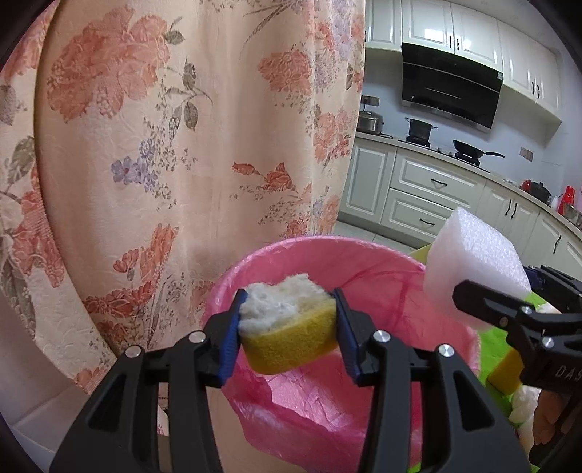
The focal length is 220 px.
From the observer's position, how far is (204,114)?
20.3cm

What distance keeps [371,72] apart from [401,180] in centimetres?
121.9

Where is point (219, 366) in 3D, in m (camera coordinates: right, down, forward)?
(-0.025, 0.045, 0.068)

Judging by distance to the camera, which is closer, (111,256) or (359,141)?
(111,256)

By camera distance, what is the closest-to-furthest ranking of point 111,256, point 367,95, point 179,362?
1. point 179,362
2. point 111,256
3. point 367,95

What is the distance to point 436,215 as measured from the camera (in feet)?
4.737

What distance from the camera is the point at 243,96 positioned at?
23.3 centimetres

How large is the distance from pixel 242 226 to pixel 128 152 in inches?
8.44

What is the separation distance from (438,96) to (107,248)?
2.255 metres

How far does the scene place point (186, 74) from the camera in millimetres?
157

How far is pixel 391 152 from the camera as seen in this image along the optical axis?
1466mm

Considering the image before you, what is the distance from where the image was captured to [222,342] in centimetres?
7.7

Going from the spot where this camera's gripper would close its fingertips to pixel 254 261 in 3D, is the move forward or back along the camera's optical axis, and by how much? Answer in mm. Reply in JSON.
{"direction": "forward", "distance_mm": 93}

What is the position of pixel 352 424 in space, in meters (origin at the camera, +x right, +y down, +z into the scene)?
(0.089, 0.264, 0.231)

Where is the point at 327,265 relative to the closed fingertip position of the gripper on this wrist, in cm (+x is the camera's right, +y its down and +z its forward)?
(4.8, -0.2, 15.3)

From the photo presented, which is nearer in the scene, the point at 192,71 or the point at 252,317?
the point at 252,317

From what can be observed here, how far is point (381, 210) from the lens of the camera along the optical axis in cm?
169.1

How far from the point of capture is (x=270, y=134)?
0.904 feet

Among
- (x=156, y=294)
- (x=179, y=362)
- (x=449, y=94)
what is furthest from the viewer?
(x=449, y=94)

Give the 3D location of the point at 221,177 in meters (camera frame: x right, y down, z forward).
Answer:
(-0.085, -0.077, 0.263)

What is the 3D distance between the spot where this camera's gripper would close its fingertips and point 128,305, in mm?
140

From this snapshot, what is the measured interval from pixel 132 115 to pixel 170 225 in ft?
0.379

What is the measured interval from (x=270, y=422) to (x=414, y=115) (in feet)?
7.596

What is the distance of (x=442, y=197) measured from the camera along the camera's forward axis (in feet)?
4.500

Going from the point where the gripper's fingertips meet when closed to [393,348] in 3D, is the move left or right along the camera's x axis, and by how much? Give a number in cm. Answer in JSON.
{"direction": "right", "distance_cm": 3.8}

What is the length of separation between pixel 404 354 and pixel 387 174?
1726 millimetres

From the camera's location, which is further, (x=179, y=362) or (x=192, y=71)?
(x=192, y=71)
